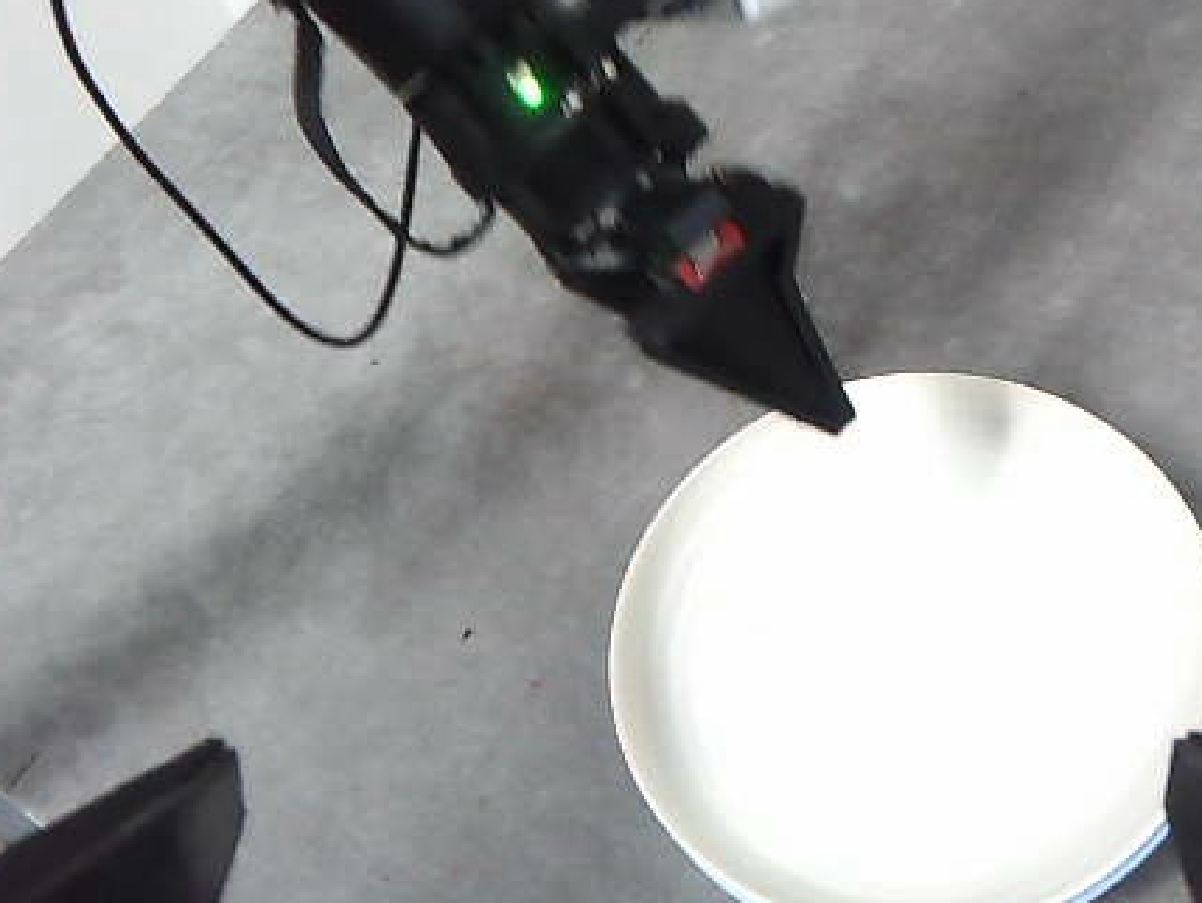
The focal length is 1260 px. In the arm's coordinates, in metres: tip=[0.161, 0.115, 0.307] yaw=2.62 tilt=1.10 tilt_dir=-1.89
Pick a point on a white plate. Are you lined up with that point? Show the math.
White plate: at (920, 646)
Going straight down, the gripper lands: below the picture
Error right in the picture: about -0.023 m
Error up in the picture: about 0.178 m
Picture right, in the arm's axes = (cos(yaw), sin(yaw)) = (cos(2.62), sin(2.62)) = (-0.867, 0.498)
Picture up, in the arm's axes = (-sin(yaw), cos(yaw)) = (-0.498, -0.867)
Move = error right * picture right + error up * picture up = -0.023 * (-0.867, 0.498) + 0.178 * (-0.498, -0.867) = (-0.069, -0.166) m
Target = tip + move = (0.161, 0.115) + (-0.069, -0.166) = (0.092, -0.051) m
Distance to move = sqrt((-0.069)^2 + (-0.166)^2) = 0.180 m
Lined up (within 0.02 m)? 0.180 >= 0.02, so no
